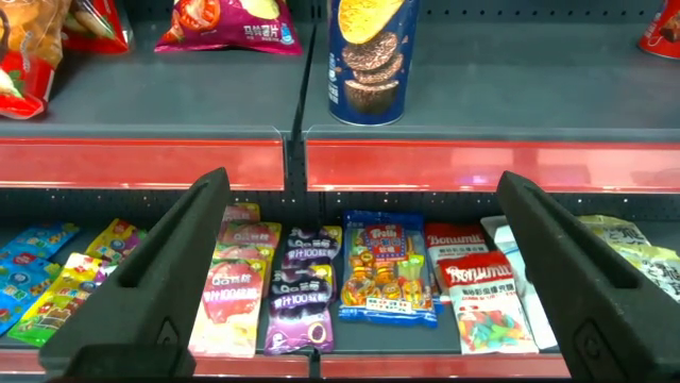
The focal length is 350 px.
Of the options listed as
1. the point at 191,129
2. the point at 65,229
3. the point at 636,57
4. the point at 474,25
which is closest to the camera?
the point at 191,129

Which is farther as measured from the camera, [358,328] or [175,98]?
[358,328]

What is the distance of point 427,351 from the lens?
21.67 inches

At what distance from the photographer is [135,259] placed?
0.279 feet

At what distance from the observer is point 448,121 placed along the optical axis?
0.277 metres

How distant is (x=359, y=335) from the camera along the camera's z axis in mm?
561

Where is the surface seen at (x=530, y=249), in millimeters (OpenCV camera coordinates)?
(57, 16, 105)

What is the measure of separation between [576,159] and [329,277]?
17.72 inches

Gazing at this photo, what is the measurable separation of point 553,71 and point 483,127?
17.2 cm

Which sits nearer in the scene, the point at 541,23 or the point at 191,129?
the point at 191,129

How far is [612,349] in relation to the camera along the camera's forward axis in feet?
0.237

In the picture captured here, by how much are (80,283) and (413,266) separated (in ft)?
2.089

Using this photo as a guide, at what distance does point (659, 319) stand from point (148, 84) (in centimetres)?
38.8

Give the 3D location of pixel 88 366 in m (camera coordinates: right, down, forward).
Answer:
(-0.046, 0.030, 0.062)

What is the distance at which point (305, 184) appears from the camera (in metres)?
0.275

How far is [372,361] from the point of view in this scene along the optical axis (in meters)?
0.547

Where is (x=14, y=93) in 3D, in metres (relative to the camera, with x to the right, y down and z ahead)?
(-0.260, -0.083, 0.270)

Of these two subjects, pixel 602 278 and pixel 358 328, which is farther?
pixel 358 328

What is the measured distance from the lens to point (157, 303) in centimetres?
7.7

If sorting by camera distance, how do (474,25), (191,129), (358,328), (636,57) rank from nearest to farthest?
1. (191,129)
2. (636,57)
3. (474,25)
4. (358,328)

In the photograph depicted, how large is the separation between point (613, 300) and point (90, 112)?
358 millimetres

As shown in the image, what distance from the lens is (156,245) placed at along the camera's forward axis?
91 mm

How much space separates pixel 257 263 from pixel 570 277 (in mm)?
579
